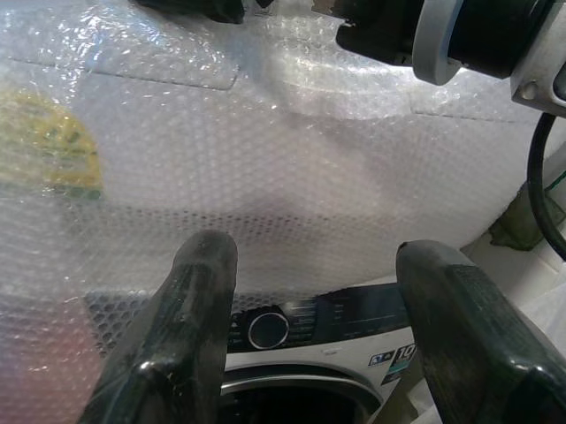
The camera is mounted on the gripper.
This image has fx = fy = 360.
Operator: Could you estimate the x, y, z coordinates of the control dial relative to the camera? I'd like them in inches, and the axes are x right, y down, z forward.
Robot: (-0.7, 5.3, 16.5)
